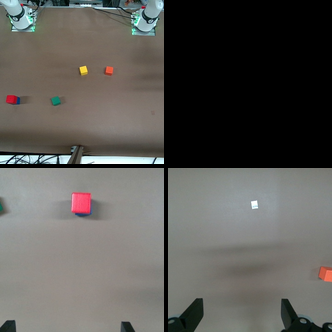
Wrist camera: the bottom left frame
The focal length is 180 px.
Question: Please give the horizontal and the vertical move that line up the jaws with the red block at (81, 202). Tell me briefly.
Answer: I'd say 1.1 cm to the right and 17.5 cm up.

Question: Along the approach vector, what's the offset from the TCP to the red block at (81, 202)? Tell me briefly.
Answer: Something like 31.5 cm.

